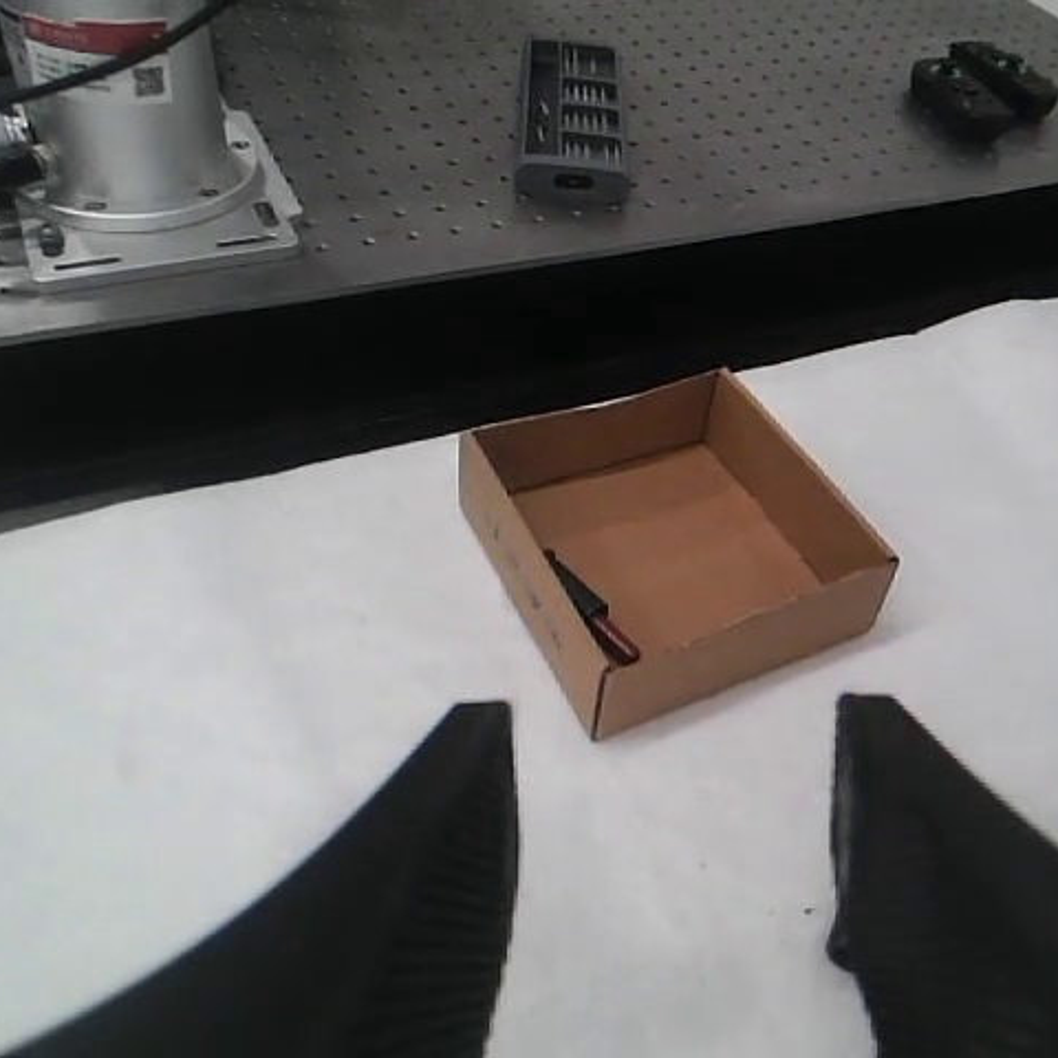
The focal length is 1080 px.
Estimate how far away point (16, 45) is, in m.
0.499
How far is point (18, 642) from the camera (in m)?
0.446
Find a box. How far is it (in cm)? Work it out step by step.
Pixel: (728, 556)
Edges: (510, 595), (819, 471)
Size in the image = √((819 - 510)² + (595 - 471)²) = 333 px
True size ≈ 15.5 cm
Depth = focal length · true size / size in the image = 1080 · 15.5 / 333 = 50.3 cm
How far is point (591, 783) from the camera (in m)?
0.433
